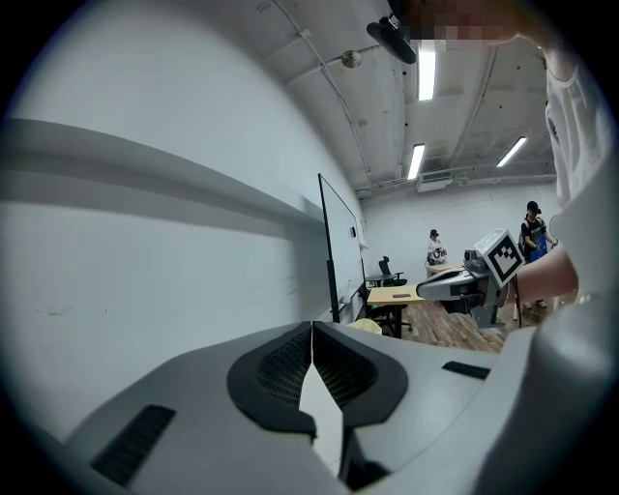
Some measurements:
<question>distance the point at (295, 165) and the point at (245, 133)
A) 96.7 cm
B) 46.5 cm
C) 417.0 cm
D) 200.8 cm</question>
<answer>B) 46.5 cm</answer>
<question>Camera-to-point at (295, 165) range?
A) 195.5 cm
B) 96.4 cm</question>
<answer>B) 96.4 cm</answer>
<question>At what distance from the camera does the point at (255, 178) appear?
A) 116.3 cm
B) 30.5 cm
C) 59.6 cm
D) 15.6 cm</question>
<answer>C) 59.6 cm</answer>
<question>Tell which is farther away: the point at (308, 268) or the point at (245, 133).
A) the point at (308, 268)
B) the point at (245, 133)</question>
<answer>A) the point at (308, 268)</answer>
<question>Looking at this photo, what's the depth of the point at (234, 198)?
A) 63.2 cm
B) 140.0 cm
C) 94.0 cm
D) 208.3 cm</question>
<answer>A) 63.2 cm</answer>
